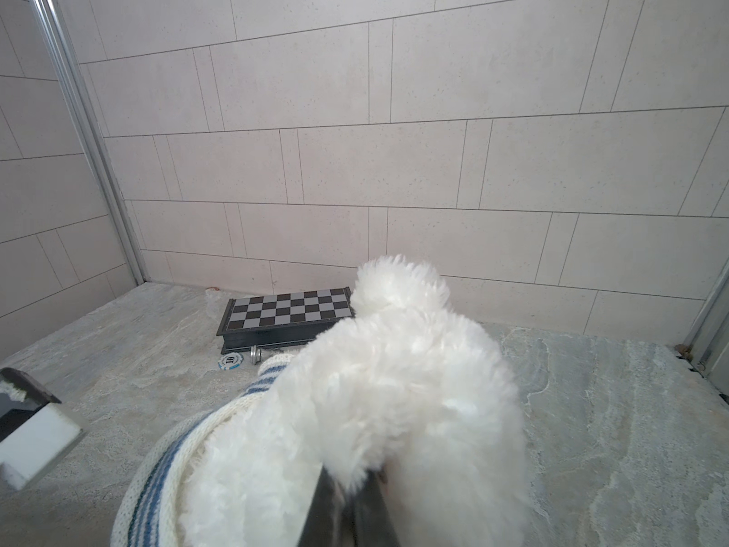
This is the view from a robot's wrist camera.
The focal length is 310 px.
> Please report the distance between the lens and the spot at column 449, row 359.
103 millimeters
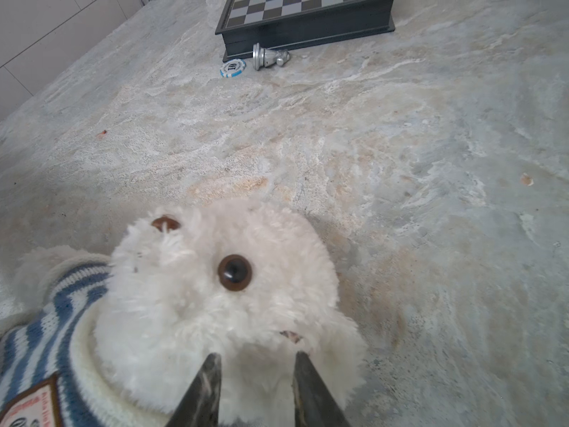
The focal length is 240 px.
> Please report the distance between the lens and the spot at column 36, row 148.
346 millimeters
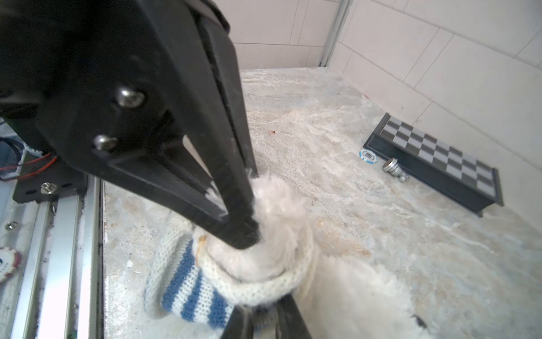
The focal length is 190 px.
> Please report the distance between the lens and the spot at column 291, row 200.
69 millimeters
